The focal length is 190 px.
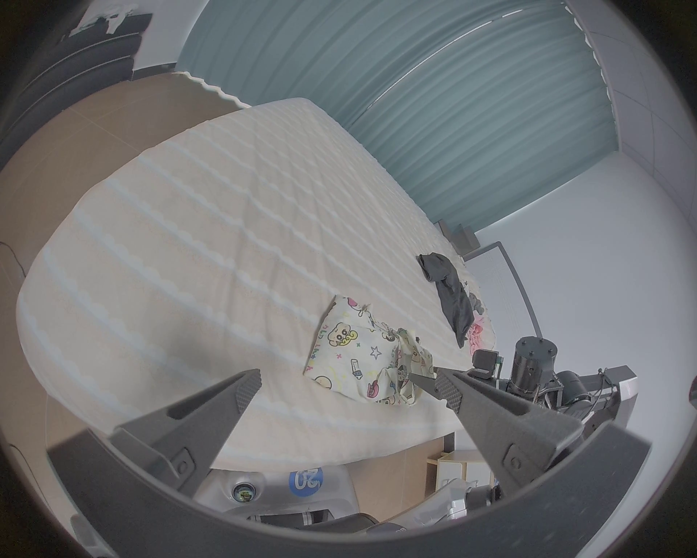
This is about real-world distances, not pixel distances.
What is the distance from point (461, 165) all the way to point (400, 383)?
5.860 ft

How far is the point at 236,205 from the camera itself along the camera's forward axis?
0.304m

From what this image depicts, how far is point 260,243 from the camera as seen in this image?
0.312m

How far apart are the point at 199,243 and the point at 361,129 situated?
152.7 cm

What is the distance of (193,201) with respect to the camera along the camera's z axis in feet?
0.805

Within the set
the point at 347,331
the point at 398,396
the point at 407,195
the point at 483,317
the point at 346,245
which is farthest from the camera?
the point at 407,195

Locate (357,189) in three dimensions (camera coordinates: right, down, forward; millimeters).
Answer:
(36, -350, 696)

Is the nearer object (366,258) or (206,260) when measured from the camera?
(206,260)

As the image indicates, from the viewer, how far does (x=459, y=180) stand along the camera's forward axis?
1.444 m

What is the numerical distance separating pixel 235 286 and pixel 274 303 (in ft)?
0.215

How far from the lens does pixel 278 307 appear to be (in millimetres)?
289

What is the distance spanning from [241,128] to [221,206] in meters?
0.321

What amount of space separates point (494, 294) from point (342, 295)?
164.6 centimetres

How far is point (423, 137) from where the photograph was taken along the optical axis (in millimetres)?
1208

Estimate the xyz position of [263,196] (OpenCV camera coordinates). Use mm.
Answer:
(-180, -174, 359)

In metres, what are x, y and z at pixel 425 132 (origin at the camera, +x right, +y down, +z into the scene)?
(0.605, -1.148, 1.174)

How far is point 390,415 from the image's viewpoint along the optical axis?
349mm

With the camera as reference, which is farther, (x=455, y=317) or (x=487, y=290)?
(x=487, y=290)

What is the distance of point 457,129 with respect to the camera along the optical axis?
109.1cm

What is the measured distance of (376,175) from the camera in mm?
967

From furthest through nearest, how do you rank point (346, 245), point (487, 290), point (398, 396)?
point (487, 290), point (346, 245), point (398, 396)

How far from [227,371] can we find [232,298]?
0.330ft

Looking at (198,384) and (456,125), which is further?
(456,125)
